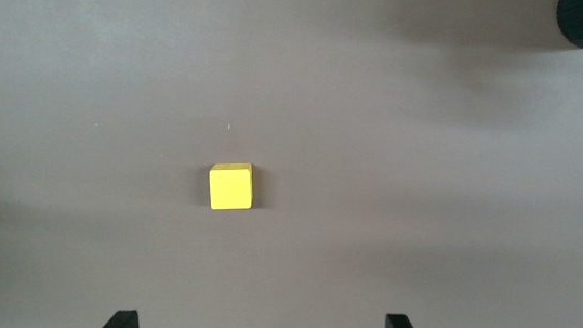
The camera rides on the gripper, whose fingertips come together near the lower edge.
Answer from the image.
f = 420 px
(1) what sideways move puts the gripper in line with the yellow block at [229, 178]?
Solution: 6.4 centimetres to the left.
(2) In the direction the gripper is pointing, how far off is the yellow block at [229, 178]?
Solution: ~35.3 centimetres.
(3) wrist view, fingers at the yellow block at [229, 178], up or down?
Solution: Up.
